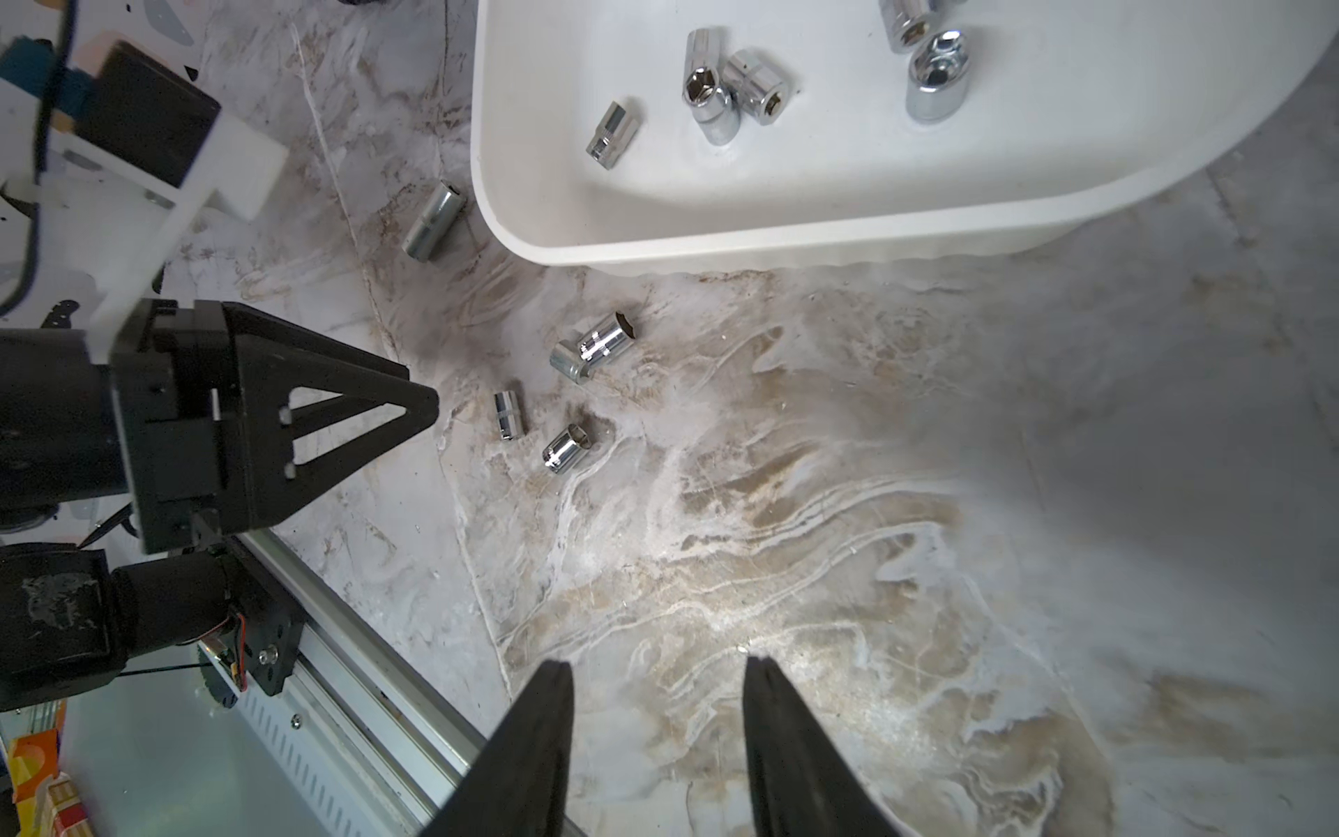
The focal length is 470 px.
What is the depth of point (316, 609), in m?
0.346
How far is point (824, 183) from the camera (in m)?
0.196
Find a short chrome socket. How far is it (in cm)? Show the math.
Pixel: (760, 88)
Endpoints: (725, 64), (785, 108)
Apparent size = sqrt((785 - 725)^2 + (108 - 64)^2) = 74 px
True size: about 3.1 cm
Distance = focal length * true size / apparent size = 470 * 3.1 / 74 = 19.7 cm
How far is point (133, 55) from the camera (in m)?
0.136
